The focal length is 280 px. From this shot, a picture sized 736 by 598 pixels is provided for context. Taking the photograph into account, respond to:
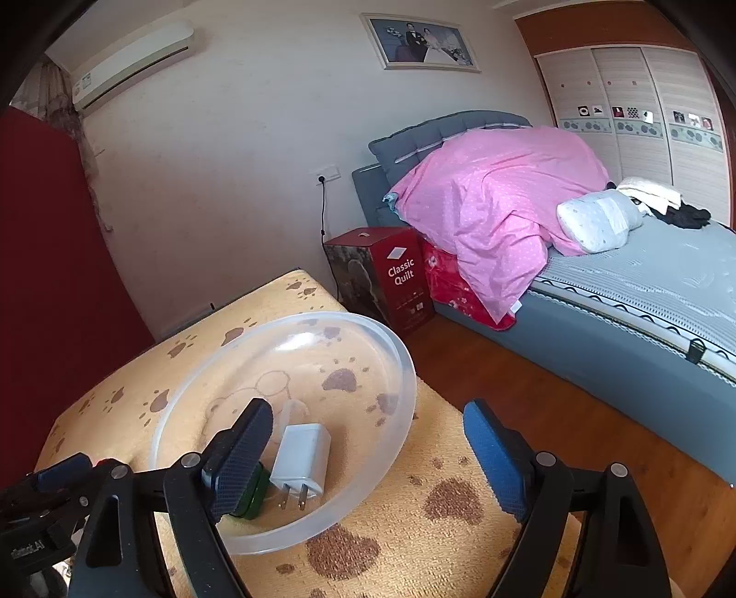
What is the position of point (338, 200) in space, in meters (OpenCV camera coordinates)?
(-0.189, -0.753, 1.604)

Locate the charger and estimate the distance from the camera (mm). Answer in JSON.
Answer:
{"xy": [301, 453], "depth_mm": 153}

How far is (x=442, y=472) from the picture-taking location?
0.142 metres

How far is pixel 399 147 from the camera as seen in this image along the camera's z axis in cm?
141.9

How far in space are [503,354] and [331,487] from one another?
3.729ft

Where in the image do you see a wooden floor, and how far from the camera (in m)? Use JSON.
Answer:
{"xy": [552, 405], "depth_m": 0.827}

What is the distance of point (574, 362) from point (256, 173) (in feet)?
5.783

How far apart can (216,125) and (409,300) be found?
1.485 meters

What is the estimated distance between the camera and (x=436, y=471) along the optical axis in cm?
14.4

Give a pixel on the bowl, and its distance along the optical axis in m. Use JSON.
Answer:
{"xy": [396, 350], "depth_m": 0.191}

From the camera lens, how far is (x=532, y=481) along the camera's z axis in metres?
0.061

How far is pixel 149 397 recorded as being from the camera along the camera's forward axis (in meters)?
0.292

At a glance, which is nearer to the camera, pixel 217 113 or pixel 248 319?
pixel 248 319

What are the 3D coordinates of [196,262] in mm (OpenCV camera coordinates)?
(-977, -350, 1362)

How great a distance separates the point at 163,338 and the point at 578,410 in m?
2.077

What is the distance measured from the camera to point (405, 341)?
1.408 metres

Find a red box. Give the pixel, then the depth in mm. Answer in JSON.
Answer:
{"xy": [391, 276], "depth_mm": 1314}

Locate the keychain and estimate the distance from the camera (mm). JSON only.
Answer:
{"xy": [251, 497], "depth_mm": 137}

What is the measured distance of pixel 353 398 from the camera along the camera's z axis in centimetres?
21.1

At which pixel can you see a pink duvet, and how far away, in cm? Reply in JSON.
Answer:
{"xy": [497, 203], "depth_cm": 85.5}

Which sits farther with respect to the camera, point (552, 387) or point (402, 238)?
point (402, 238)

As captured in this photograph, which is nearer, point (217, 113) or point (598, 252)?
point (598, 252)

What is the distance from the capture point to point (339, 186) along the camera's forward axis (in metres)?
1.577
